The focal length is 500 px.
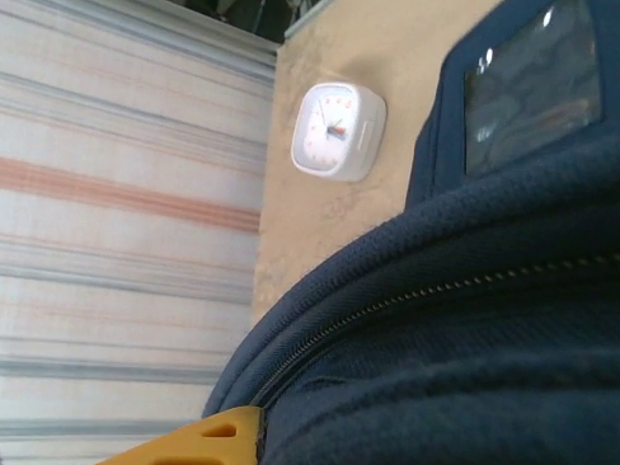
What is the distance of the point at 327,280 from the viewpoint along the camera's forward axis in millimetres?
79

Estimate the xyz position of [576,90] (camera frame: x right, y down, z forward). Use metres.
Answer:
(0.130, -0.069, 0.252)

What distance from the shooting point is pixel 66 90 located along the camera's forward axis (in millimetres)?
613

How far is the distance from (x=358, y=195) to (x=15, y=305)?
16.65 inches

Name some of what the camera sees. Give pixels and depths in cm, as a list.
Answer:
- white alarm clock [336,131]: 48.4 cm

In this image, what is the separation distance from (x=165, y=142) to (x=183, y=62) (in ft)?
0.393

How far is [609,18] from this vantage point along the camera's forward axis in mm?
246

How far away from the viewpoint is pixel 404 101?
0.458 m

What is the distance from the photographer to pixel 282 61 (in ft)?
2.299

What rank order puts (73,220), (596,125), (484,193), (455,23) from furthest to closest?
(73,220)
(455,23)
(596,125)
(484,193)

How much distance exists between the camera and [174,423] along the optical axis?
0.652 metres

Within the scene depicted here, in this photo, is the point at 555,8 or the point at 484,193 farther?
the point at 555,8

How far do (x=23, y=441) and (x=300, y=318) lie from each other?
2.061 ft

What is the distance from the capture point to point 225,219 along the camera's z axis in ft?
2.340

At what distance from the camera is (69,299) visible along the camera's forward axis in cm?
59.6

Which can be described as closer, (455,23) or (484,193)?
(484,193)

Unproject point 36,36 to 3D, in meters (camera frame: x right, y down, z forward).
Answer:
(-0.341, -0.245, 0.600)

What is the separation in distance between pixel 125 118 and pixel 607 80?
0.567 m
